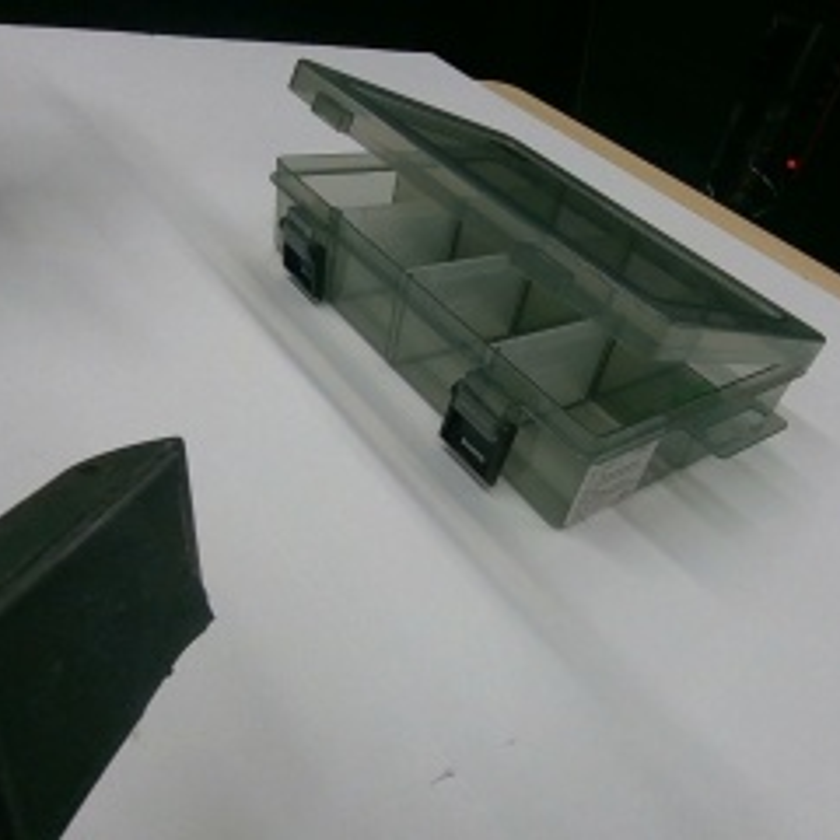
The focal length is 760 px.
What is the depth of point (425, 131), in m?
0.35
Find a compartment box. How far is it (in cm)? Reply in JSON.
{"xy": [600, 362], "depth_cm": 28.9}
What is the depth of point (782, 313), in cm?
29.6
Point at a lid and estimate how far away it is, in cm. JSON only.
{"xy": [663, 327], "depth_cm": 21.8}
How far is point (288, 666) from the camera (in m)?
0.18
